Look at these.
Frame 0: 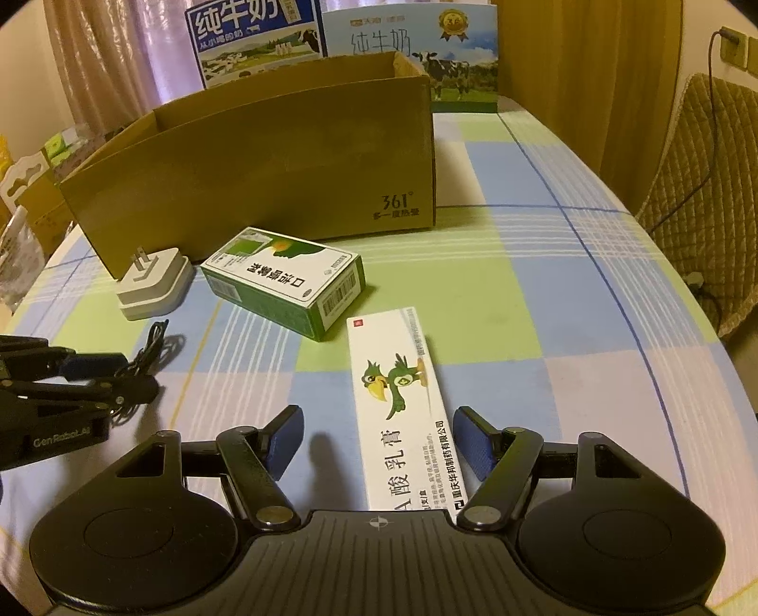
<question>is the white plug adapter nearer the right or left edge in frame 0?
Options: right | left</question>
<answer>left</answer>
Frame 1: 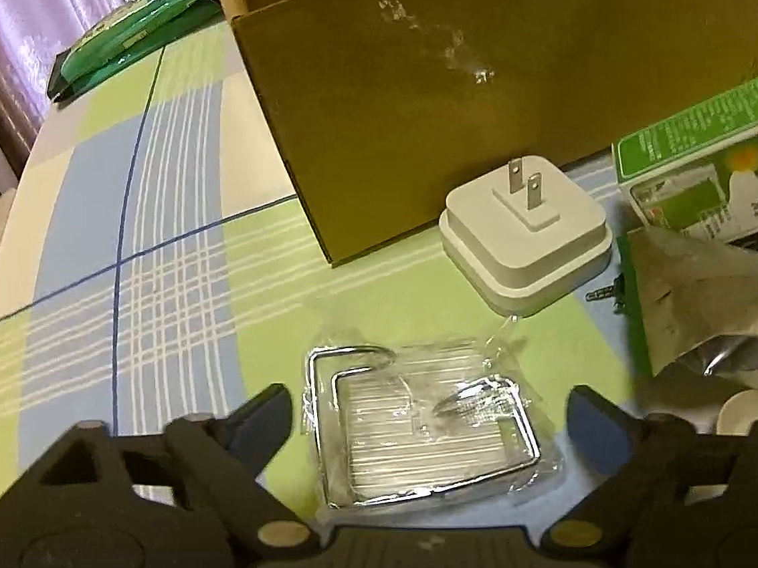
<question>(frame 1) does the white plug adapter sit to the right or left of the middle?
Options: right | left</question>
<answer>right</answer>
